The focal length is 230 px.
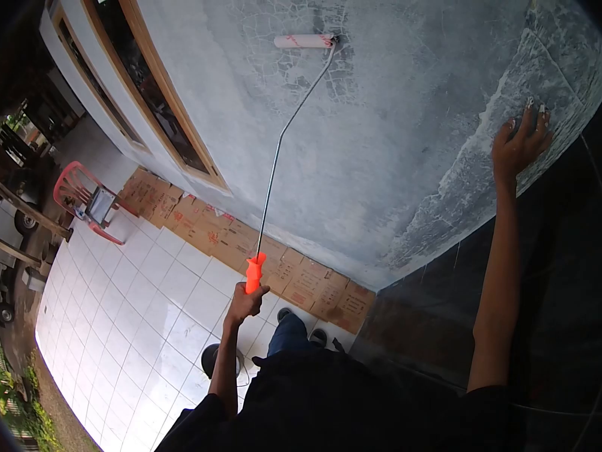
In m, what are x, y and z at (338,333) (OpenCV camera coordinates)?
(0.247, 0.706, 1.402)

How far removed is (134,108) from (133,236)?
1.302 meters

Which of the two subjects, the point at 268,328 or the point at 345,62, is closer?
the point at 345,62

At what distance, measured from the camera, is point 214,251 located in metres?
1.700

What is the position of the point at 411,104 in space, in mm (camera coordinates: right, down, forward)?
(199, -220, 342)

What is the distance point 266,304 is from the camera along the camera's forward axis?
1.517 meters

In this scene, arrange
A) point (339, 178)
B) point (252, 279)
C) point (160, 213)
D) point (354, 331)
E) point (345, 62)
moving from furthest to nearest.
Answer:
1. point (160, 213)
2. point (354, 331)
3. point (339, 178)
4. point (252, 279)
5. point (345, 62)

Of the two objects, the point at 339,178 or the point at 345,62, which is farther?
the point at 339,178

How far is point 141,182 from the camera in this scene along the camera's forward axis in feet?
6.570

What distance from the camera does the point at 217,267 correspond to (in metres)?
1.641

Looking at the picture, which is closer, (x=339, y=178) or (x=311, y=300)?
(x=339, y=178)

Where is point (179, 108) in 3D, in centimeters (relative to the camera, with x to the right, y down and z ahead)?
(-47.0, -45.7, 72.3)

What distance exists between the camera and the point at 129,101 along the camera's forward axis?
81.9 centimetres

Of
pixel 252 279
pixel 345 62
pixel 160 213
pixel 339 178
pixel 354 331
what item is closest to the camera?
pixel 345 62

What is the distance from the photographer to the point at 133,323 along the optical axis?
1457 millimetres

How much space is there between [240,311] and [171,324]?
1.452 m

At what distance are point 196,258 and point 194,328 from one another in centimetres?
54.6

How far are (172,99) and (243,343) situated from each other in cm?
147.1

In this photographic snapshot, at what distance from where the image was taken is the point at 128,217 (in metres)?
1.872

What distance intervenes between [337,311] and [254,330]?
1.915ft

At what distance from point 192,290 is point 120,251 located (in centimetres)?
94.8

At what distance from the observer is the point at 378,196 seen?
0.649 m

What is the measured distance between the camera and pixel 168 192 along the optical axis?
1.909m
